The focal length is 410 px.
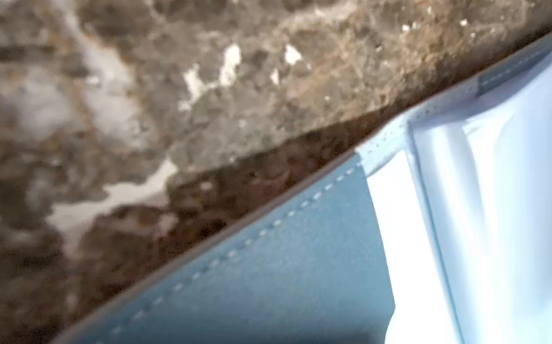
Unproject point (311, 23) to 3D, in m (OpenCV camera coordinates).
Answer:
(0.008, -0.029, 0.085)

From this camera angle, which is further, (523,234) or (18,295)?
(523,234)

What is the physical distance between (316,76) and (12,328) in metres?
0.06

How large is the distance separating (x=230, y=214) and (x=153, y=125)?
0.067 ft

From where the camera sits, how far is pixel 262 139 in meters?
0.09

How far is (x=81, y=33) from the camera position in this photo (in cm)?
7.2

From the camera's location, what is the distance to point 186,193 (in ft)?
0.27

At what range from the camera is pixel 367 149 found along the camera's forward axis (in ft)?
0.29

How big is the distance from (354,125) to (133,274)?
1.97 inches

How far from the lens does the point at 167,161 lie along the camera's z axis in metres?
0.08

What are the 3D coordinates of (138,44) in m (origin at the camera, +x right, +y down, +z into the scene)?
(-0.021, -0.020, 0.075)

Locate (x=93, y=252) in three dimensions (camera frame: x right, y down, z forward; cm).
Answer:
(-2.8, 1.2, 7.8)

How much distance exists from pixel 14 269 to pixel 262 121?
0.04 m

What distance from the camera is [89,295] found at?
79 millimetres

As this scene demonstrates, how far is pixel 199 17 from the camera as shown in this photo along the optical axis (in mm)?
78

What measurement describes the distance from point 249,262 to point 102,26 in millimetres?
44

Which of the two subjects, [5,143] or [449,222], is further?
[449,222]

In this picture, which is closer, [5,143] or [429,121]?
[5,143]

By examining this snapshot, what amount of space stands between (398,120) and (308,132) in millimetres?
22

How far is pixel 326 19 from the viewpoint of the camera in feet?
0.28

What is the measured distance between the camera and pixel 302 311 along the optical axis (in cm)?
8.7
